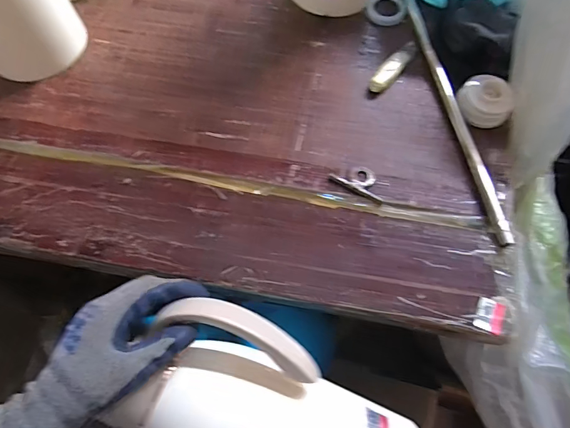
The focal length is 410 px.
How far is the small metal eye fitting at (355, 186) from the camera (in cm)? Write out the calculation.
Edge pixels: (328, 175), (383, 200)
True size ~ 7.4 cm
Apparent size = sqrt((383 - 328)**2 + (200 - 175)**2) = 60 px
Distance from the camera = focal length * true size / apparent size = 410 * 7.4 / 60 = 50.6 cm
